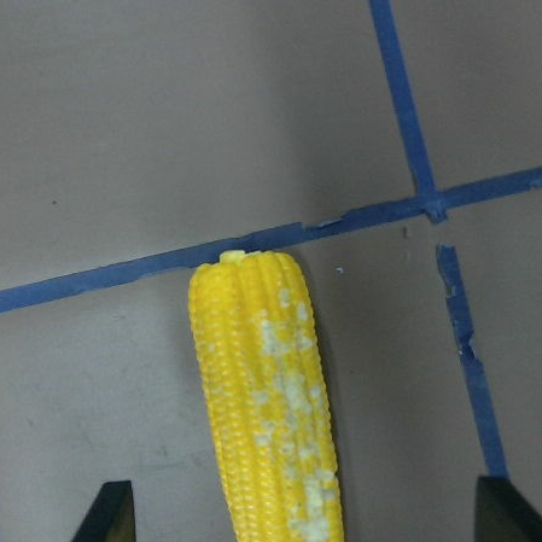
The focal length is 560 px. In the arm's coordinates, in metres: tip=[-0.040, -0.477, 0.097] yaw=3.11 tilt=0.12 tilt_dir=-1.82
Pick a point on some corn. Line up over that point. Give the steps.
Corn: at (273, 423)
Spot straight below the gripper: (284, 439)
Error right in the picture: about -0.004 m
Error up in the picture: about 0.006 m
Picture right, in the arm's axes = (cos(yaw), sin(yaw)) = (cos(3.11), sin(3.11)) = (-1.000, 0.032)
Picture up, in the arm's axes = (-sin(yaw), cos(yaw)) = (-0.032, -1.000)
Move = error right * picture right + error up * picture up = -0.004 * (-1.000, 0.032) + 0.006 * (-0.032, -1.000) = (0.004, -0.006) m
Target = tip + move = (-0.040, -0.477) + (0.004, -0.006) = (-0.036, -0.483) m
Distance to move = sqrt(0.004^2 + (-0.006)^2) = 0.007 m
Lined up already (within 0.02 m)? 0.007 < 0.02, so yes
